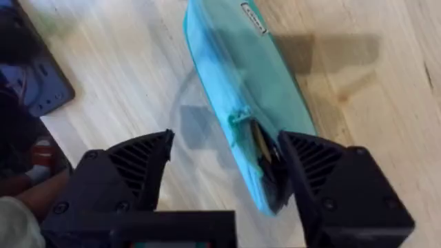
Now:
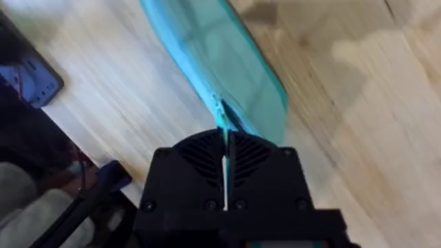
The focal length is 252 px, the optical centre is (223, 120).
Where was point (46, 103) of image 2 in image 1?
[48, 113]
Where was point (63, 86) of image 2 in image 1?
[73, 97]
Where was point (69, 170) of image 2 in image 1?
[30, 176]
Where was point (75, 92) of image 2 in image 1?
[85, 106]
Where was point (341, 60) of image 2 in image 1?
[376, 122]
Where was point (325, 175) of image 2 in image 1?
hidden
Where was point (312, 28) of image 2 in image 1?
[354, 86]
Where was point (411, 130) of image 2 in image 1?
[432, 199]
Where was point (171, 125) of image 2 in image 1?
[187, 157]
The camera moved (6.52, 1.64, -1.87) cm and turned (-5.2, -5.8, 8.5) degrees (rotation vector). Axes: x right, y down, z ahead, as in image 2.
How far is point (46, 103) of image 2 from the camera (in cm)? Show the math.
Same point in image 1: (48, 113)
Lens distortion: small
Corrected for the turn = (48, 113) rotated by (5.2, 5.8, -8.5) degrees = (82, 114)
Shift in x = 82 - 46 = 36 px
Pixels from centre = 82 - 223 = -141 px
Depth = (focal length * move right - pixels from centre * move ahead) / shift = (252 * 6.52 - (-141) * (-1.87)) / 36 = (1643.04 - 263.67) / 36 = 1379.37 / 36 = 38.3 cm
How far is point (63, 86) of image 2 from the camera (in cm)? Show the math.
Same point in image 1: (73, 97)
Lens distortion: small
Corrected for the turn = (73, 97) rotated by (5.2, 5.8, -8.5) degrees = (101, 95)
Shift in x = 101 - 63 = 38 px
Pixels from centre = 101 - 223 = -122 px
Depth = (focal length * move right - pixels from centre * move ahead) / shift = (252 * 6.52 - (-122) * (-1.87)) / 38 = (1643.04 - 228.14) / 38 = 1414.9 / 38 = 37.2 cm
